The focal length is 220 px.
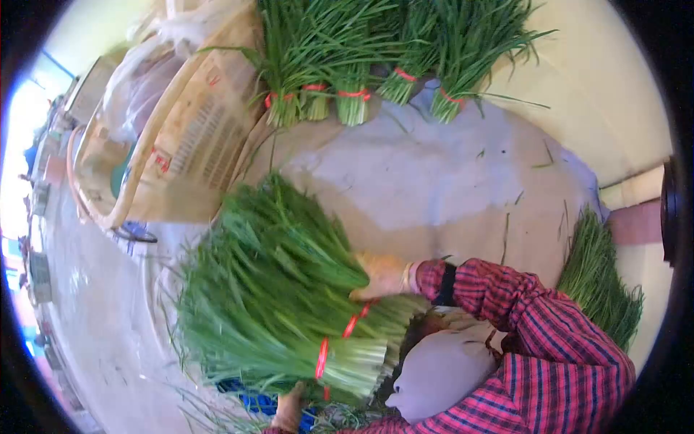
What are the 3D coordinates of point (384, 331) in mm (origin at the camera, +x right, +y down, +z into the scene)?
(78, 210, 347)

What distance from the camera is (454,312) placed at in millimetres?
469

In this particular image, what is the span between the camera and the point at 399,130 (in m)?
0.557

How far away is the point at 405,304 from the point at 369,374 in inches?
6.92

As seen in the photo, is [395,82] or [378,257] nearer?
[378,257]

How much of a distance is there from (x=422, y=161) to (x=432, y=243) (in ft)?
0.689

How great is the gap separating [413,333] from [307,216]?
0.399 m

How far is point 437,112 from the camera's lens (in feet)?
1.773

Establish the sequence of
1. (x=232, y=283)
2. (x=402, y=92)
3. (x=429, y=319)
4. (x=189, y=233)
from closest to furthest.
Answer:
(x=232, y=283) < (x=189, y=233) < (x=429, y=319) < (x=402, y=92)

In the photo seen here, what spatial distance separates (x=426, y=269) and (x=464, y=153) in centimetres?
38.1

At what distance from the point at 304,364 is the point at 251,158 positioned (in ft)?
1.714

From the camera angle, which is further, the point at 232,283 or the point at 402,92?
the point at 402,92

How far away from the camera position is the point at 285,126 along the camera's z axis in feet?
1.852

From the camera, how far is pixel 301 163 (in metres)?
0.563

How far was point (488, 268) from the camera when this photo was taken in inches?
11.18

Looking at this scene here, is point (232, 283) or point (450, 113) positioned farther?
point (450, 113)

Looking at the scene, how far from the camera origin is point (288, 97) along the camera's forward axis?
49.1 cm

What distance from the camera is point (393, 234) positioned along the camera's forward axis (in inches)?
20.65

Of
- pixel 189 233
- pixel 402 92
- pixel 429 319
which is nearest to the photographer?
pixel 189 233

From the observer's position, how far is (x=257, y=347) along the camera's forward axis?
28.6 cm

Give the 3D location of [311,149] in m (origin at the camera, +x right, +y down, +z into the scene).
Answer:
(-0.073, -0.163, 0.565)

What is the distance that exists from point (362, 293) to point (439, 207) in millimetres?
295

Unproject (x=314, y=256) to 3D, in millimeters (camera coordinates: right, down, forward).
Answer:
(-47, 84, 417)
